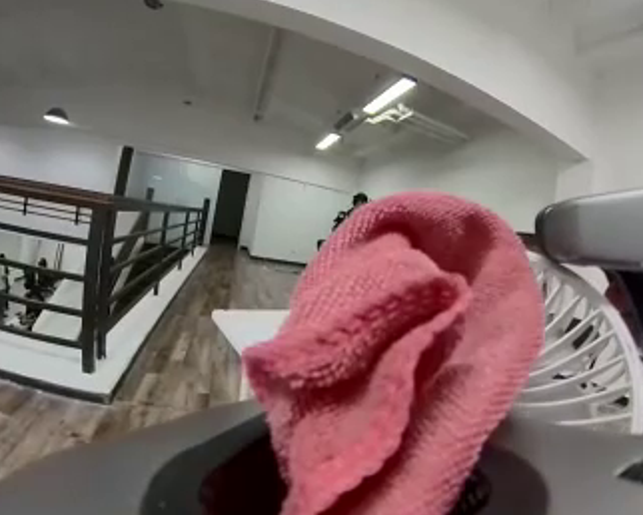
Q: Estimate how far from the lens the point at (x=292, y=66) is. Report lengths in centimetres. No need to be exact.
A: 398
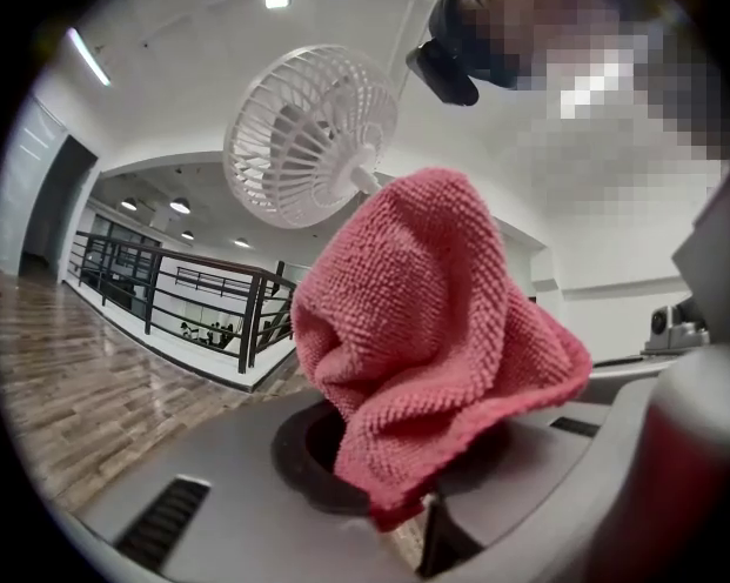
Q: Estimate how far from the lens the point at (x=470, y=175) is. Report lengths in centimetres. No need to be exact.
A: 166
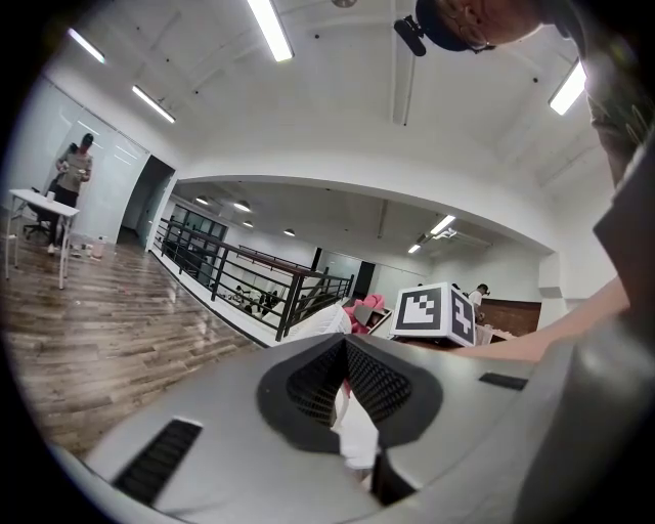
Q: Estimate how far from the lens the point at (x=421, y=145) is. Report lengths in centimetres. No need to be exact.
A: 167
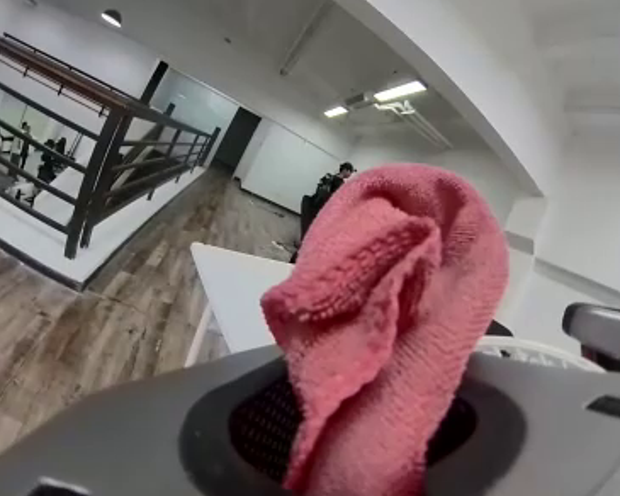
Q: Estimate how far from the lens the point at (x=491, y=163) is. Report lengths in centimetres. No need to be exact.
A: 304
